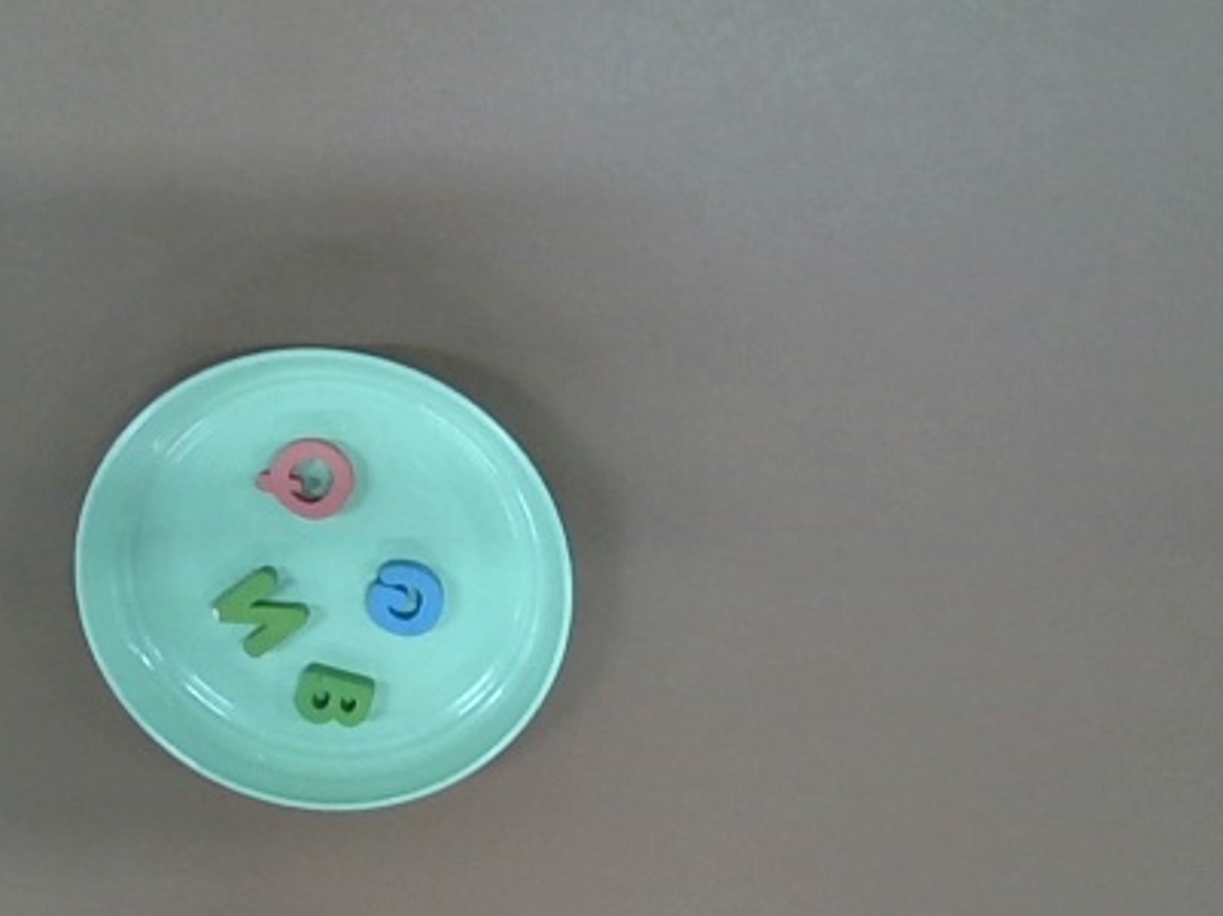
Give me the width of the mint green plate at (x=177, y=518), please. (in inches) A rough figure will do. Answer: About 8 in
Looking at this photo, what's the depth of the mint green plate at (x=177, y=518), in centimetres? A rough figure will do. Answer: About 48 cm
